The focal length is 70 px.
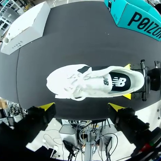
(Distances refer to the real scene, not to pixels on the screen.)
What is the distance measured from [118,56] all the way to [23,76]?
46.6 cm

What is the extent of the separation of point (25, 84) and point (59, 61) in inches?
9.03

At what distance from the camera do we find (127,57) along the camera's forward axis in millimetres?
240

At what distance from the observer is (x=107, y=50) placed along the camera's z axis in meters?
0.25

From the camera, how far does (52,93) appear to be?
27.2cm

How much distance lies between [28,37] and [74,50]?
26.5cm

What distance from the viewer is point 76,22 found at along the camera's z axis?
0.861ft

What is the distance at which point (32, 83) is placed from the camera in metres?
0.28

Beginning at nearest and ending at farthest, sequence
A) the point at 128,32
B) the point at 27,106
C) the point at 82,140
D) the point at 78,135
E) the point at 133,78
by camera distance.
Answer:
the point at 133,78 → the point at 128,32 → the point at 27,106 → the point at 82,140 → the point at 78,135

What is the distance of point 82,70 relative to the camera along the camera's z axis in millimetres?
191

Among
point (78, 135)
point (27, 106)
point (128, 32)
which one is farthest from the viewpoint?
point (78, 135)

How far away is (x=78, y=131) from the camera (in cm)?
83.3

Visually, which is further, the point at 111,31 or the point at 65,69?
the point at 111,31

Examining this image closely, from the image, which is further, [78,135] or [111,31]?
[78,135]

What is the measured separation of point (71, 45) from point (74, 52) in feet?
0.11

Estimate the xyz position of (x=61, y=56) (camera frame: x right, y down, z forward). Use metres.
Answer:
(-0.077, -0.096, 0.268)

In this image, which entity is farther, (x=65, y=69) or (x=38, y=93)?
(x=38, y=93)

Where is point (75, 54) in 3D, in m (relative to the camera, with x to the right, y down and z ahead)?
(-0.020, -0.101, 0.262)

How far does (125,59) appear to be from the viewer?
241 mm

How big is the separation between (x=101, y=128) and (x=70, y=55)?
1001mm

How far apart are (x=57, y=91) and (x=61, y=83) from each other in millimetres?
28

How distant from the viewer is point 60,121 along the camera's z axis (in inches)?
40.88

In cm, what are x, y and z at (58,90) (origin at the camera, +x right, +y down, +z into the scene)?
(-5.9, 2.7, 18.9)
